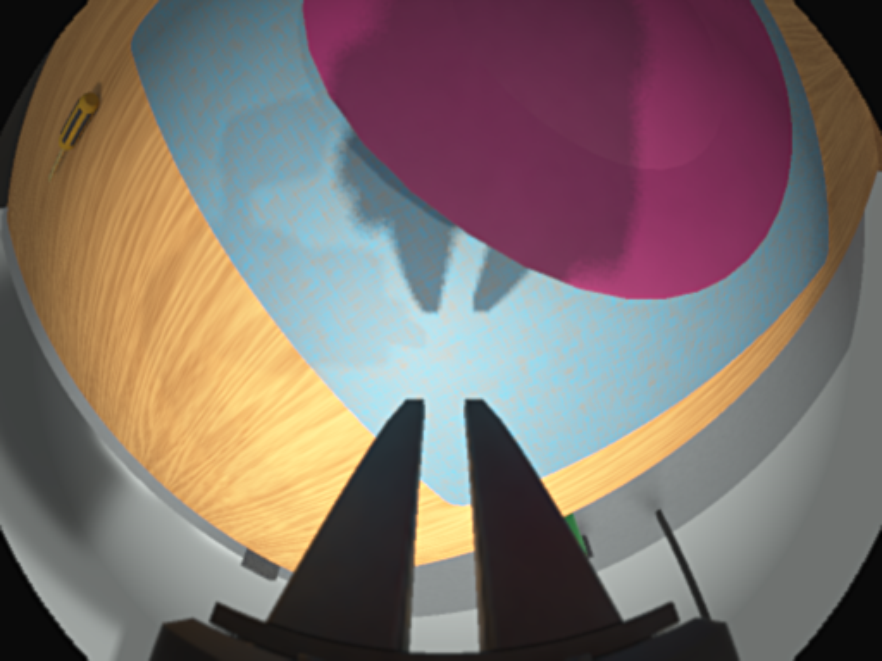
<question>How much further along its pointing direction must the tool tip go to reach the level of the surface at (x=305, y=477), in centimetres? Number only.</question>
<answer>4.3</answer>
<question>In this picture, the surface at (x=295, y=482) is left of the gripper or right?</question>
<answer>left</answer>
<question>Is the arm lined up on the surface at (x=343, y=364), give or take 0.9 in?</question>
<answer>No</answer>
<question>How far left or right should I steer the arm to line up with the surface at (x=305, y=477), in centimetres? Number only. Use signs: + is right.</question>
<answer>-10.1</answer>
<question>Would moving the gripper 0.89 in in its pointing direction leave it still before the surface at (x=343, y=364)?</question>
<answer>Yes</answer>
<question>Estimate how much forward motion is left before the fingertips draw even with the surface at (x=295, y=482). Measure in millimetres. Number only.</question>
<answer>43</answer>
